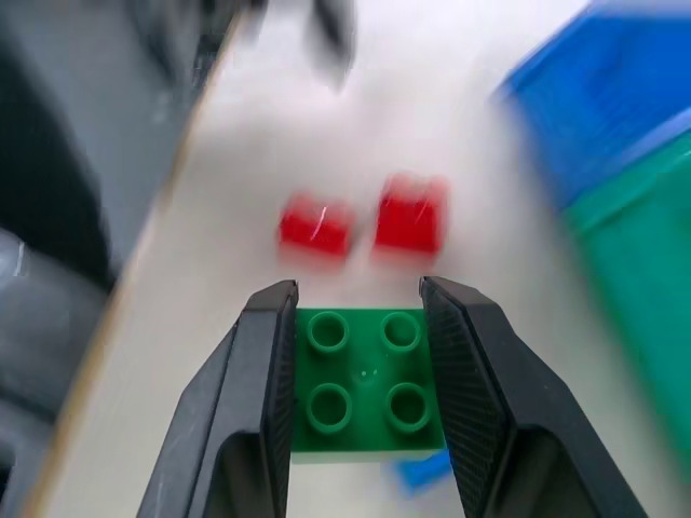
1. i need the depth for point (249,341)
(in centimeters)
From where the picture was taken, point (249,341) is about 6.9 cm away.
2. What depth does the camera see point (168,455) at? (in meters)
The distance between the lens and point (168,455) is 0.056 m.
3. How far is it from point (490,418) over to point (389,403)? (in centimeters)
The straight-line distance between point (490,418) and point (389,403) is 2.9 cm.
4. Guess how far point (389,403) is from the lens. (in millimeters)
Seen from the camera, point (389,403) lies at a depth of 86 mm.
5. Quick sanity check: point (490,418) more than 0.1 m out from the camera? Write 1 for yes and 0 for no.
0
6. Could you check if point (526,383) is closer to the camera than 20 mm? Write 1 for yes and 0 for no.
0
